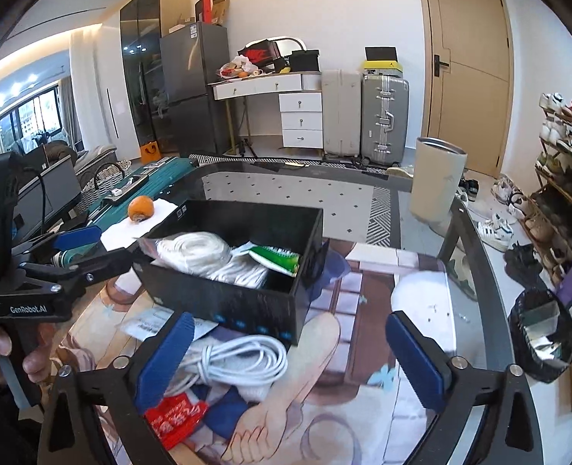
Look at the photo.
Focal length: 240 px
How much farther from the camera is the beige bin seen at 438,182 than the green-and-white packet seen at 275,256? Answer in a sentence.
Measured from the camera, the beige bin seen at 438,182 sits behind the green-and-white packet seen at 275,256 by 42 mm.

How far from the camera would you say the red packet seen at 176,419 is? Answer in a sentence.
The distance from the camera to the red packet seen at 176,419 is 120 mm.

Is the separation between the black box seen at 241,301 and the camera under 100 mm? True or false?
False.

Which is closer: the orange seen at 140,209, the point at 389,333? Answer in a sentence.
For the orange seen at 140,209 versus the point at 389,333, closer to the camera is the point at 389,333.

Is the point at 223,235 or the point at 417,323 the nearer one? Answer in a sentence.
Checking the point at 223,235 against the point at 417,323, the one with less depth is the point at 417,323.

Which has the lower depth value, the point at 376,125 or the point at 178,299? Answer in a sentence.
Measured from the camera, the closer of the point at 376,125 and the point at 178,299 is the point at 178,299.

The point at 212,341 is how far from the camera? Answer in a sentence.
The z-distance from the camera to the point at 212,341 is 201 mm.

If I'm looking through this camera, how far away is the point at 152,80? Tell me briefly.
The depth of the point at 152,80 is 1923 mm.

